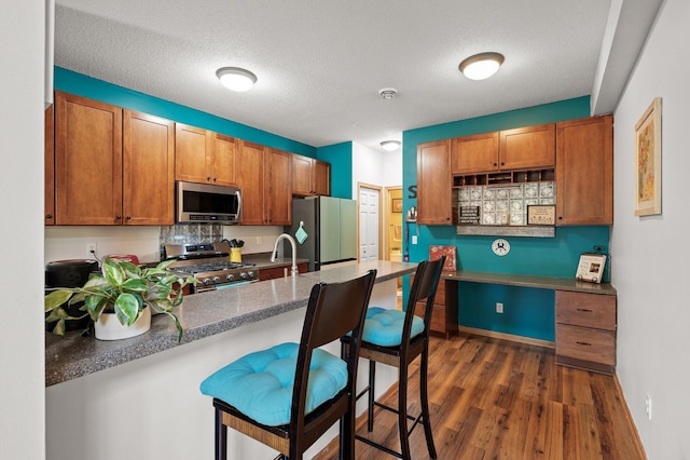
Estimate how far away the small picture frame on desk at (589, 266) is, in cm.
319.3
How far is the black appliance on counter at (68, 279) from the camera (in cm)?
92.8
